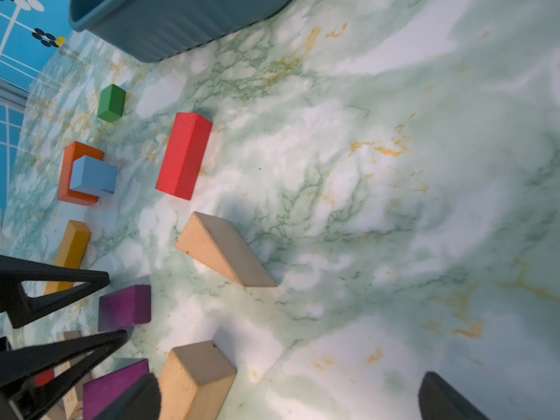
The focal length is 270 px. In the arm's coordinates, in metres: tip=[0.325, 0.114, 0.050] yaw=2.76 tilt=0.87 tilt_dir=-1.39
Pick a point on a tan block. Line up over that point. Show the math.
Tan block: at (212, 242)
Spot straight below the gripper: (329, 366)
Offset right in the picture ≈ -0.052 m
Offset up in the picture ≈ 0.057 m
Picture right, in the arm's axes = (cos(yaw), sin(yaw)) = (cos(2.76), sin(2.76)) = (-0.928, 0.372)
Picture up, in the arm's axes = (-sin(yaw), cos(yaw)) = (-0.372, -0.928)
Move = offset right · picture right + offset up · picture up = -0.052 · (-0.928, 0.372) + 0.057 · (-0.372, -0.928) = (0.027, -0.072) m
Target = tip + move = (0.325, 0.114) + (0.027, -0.072) = (0.352, 0.042) m
Length of the move = √(0.027² + (-0.072)²) = 0.077 m
Lined up before the move (within 0.02 m)? 0.077 ≥ 0.02, so no
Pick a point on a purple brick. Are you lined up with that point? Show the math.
Purple brick: at (132, 299)
Spot straight below the gripper: (329, 366)
Offset right in the picture ≈ -0.158 m
Offset up in the picture ≈ 0.029 m
Picture right, in the arm's axes = (cos(yaw), sin(yaw)) = (cos(2.76), sin(2.76)) = (-0.928, 0.372)
Picture up, in the arm's axes = (-sin(yaw), cos(yaw)) = (-0.372, -0.928)
Move = offset right · picture right + offset up · picture up = -0.158 · (-0.928, 0.372) + 0.029 · (-0.372, -0.928) = (0.136, -0.086) m
Target = tip + move = (0.325, 0.114) + (0.136, -0.086) = (0.461, 0.028) m
Length of the move = √(0.136² + (-0.086)²) = 0.161 m
Lined up (within 0.02 m)? 0.161 ≥ 0.02, so no
